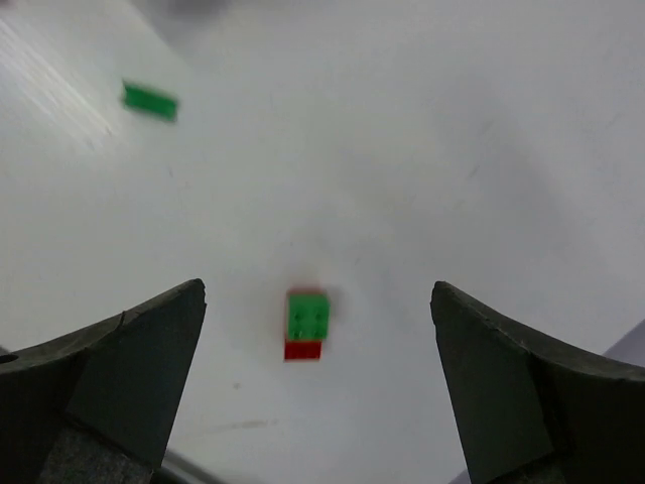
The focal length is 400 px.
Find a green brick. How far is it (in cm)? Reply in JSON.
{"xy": [150, 100], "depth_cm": 26.6}
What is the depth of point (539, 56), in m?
0.300
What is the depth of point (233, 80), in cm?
27.1
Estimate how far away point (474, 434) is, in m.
0.105
